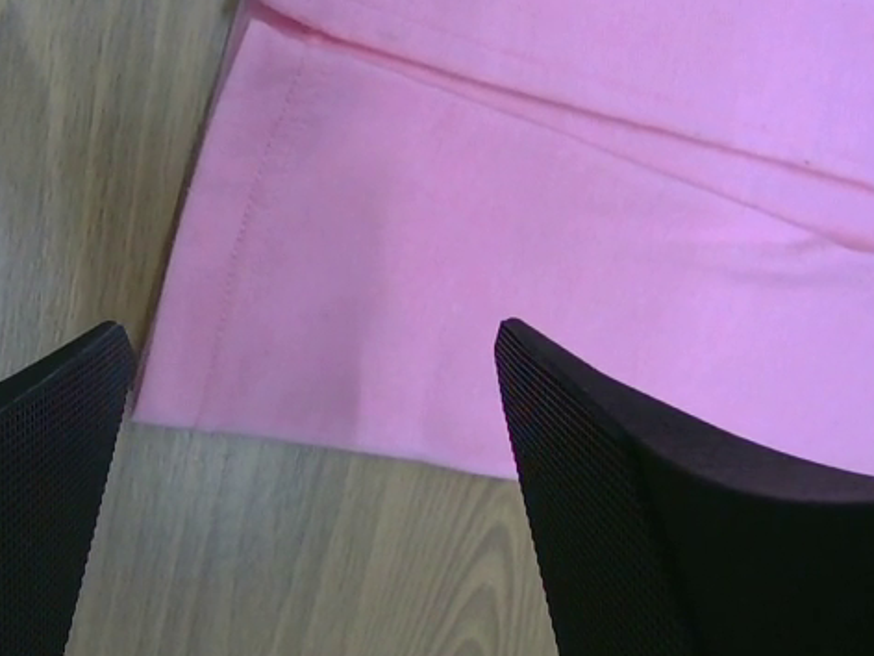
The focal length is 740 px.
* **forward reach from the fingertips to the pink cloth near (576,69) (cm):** 9.7
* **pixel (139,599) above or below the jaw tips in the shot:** below
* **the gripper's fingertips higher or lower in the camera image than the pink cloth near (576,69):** lower
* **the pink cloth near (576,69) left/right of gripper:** right
